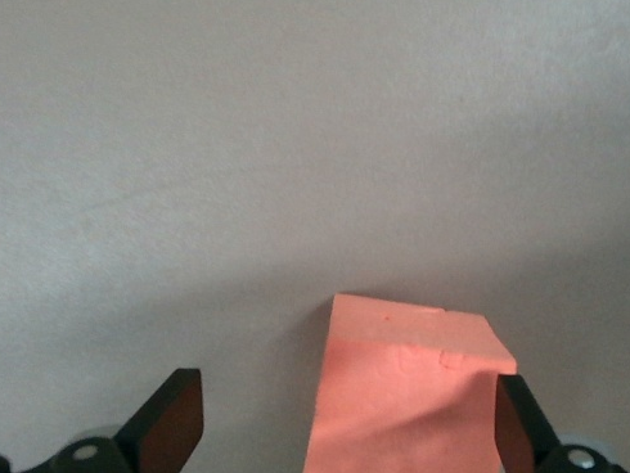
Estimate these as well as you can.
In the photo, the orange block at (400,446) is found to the right of the gripper.
